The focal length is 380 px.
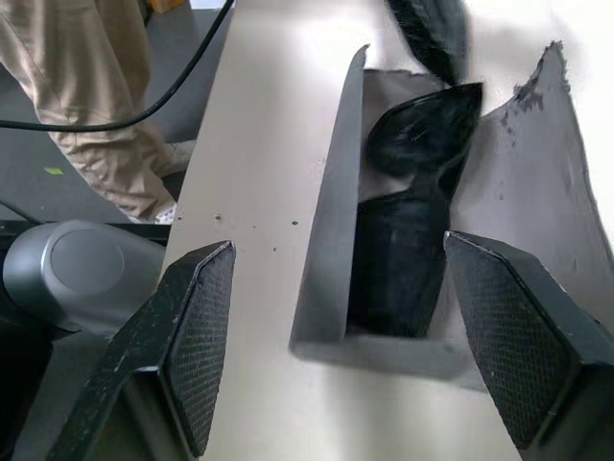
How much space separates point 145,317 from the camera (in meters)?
0.065

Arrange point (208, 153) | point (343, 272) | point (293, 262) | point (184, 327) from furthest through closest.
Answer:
point (208, 153)
point (293, 262)
point (343, 272)
point (184, 327)

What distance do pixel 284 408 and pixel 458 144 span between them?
0.130 metres

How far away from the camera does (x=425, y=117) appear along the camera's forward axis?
17.6 cm

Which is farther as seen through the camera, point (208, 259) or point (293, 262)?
point (293, 262)

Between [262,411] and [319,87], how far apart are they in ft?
0.598

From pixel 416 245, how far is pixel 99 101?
0.805 meters

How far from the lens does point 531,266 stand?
74 millimetres

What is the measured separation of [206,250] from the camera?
92mm

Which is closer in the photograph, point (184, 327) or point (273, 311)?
point (184, 327)

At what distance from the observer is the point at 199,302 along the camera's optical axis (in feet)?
0.235

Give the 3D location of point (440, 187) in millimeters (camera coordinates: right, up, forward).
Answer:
(58, 19, 161)

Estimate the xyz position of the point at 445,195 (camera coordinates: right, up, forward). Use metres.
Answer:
(0.060, 0.016, 0.160)

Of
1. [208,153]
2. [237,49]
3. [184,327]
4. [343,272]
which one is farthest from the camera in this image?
[237,49]

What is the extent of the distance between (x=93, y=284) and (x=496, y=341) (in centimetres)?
31.2

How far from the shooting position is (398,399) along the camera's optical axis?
0.446 ft

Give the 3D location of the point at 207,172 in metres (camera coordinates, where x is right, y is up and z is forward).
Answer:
(-0.050, 0.031, 0.199)

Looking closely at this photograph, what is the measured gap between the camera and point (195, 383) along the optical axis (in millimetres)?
67

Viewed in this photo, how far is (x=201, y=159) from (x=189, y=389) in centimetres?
15.8

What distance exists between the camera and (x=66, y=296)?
29.2 centimetres

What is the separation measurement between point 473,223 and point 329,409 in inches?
4.07

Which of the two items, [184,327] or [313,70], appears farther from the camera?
[313,70]

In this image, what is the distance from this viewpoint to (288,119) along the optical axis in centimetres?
21.9
